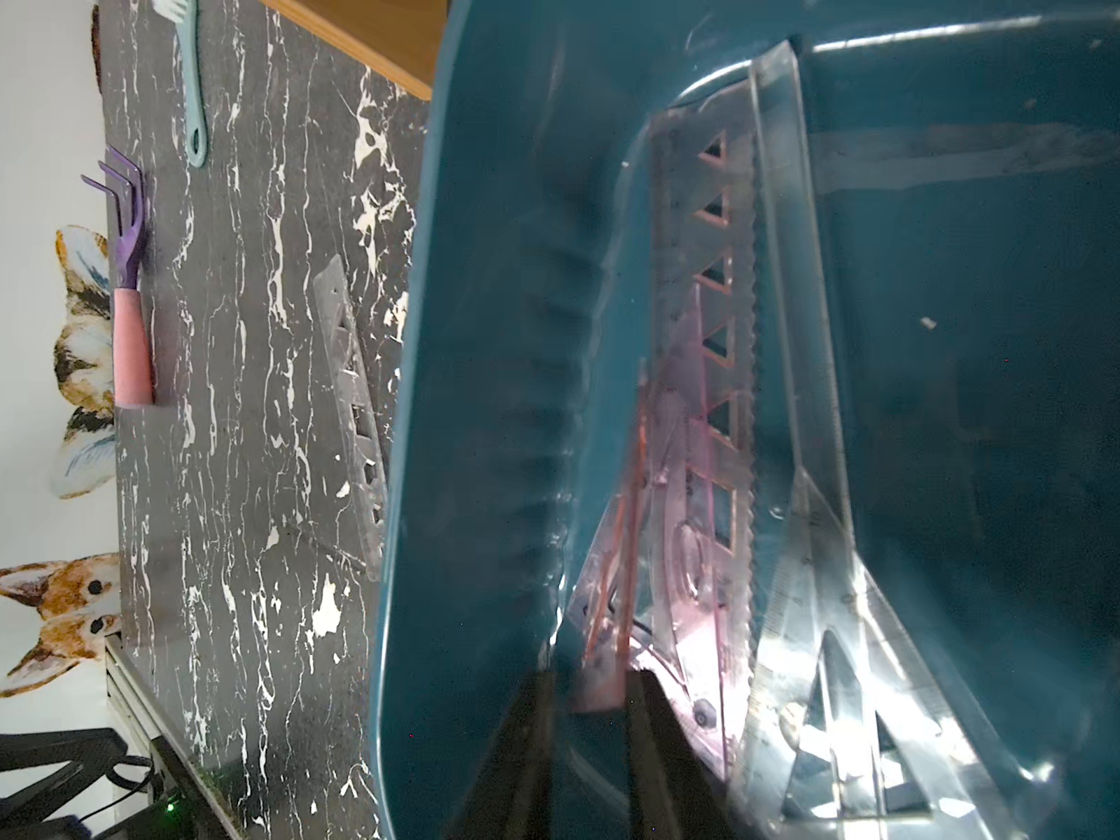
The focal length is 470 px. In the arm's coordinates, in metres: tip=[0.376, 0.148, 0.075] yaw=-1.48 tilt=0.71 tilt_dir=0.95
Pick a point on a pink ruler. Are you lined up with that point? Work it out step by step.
Pink ruler: pixel (621, 583)
Going straight down, the gripper lands at: (694, 603)
Gap right in the picture ≈ -0.025 m
Gap up in the picture ≈ 0.001 m
Picture right, in the arm's axes = (cos(yaw), sin(yaw)) = (cos(-1.48), sin(-1.48)) = (0.091, -0.996)
Picture up, in the arm's axes = (-sin(yaw), cos(yaw)) = (0.996, 0.091)
Move = gap right · picture right + gap up · picture up = -0.025 · (0.091, -0.996) + 0.001 · (0.996, 0.091) = (-0.001, 0.025) m
Goal = tip + move = (0.376, 0.148) + (-0.001, 0.025) = (0.375, 0.173) m
Length of the move = √((-0.001)² + 0.025²) = 0.025 m
Lined up (within 0.02 m)? 0.025 ≥ 0.02, so no
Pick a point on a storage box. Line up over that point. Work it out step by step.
Storage box: pixel (490, 290)
Going straight down, the gripper lands at: (694, 603)
Gap right in the picture ≈ -0.040 m
Gap up in the picture ≈ 0.083 m
Picture right, in the arm's axes = (cos(yaw), sin(yaw)) = (cos(-1.48), sin(-1.48)) = (0.091, -0.996)
Picture up, in the arm's axes = (-sin(yaw), cos(yaw)) = (0.996, 0.091)
Move = gap right · picture right + gap up · picture up = -0.040 · (0.091, -0.996) + 0.083 · (0.996, 0.091) = (0.079, 0.047) m
Goal = tip + move = (0.376, 0.148) + (0.079, 0.047) = (0.455, 0.195) m
Length of the move = √(0.079² + 0.047²) = 0.092 m
Already lined up (within 0.02 m)? 0.092 ≥ 0.02, so no
